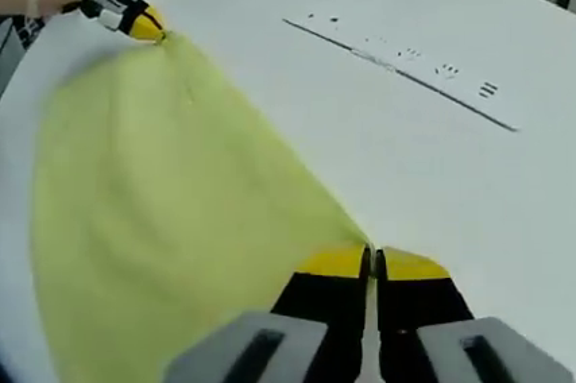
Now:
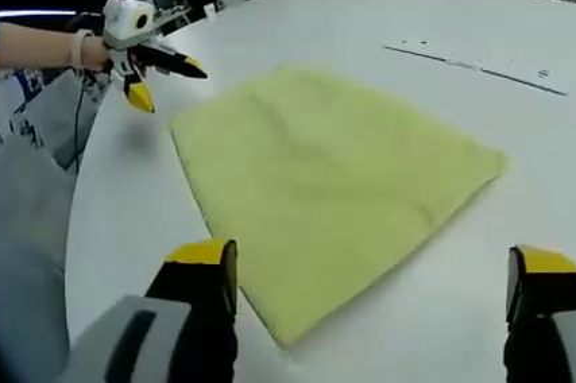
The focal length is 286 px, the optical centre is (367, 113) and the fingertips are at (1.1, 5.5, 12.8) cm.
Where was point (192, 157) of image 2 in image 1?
[42, 155]
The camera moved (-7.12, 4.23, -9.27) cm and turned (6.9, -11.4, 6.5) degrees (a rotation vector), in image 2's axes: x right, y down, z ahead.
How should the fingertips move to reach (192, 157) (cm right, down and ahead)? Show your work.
In image 1: (42, 155)
Lens distortion: too large to triangulate
Depth by eye ≈ 27.1 cm
Right of the camera ≈ -19.5 cm
Down from the camera ≈ 4.9 cm
From the fingertips = (right, down, depth) − fingertips = (-19.5, 4.9, 27.1) − (1.1, 5.5, 12.8) = (-20.6, -0.6, 14.3) cm
Between the fingers? no
